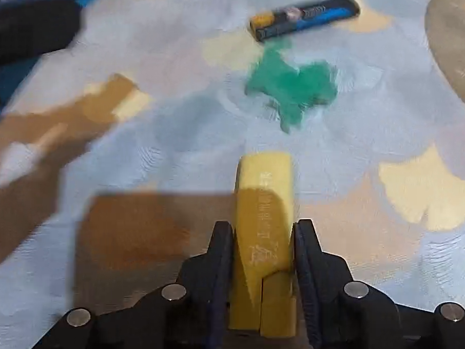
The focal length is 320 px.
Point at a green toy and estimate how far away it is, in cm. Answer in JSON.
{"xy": [291, 86], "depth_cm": 17.3}
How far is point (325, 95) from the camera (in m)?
0.178
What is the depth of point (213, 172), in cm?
15.6
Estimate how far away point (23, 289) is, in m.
0.119
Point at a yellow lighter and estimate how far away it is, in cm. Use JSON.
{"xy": [265, 238], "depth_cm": 11.3}
